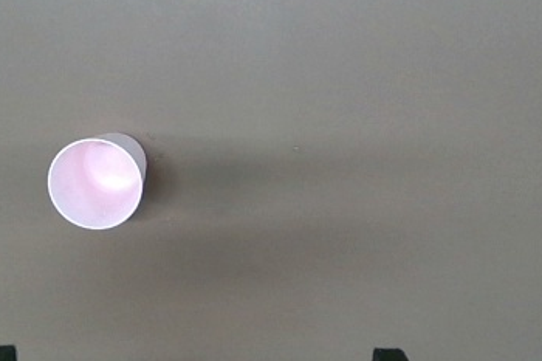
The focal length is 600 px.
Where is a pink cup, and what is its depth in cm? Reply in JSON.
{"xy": [98, 174], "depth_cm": 56.2}
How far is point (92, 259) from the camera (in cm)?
58.5
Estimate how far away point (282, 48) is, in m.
0.54
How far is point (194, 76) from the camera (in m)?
0.55
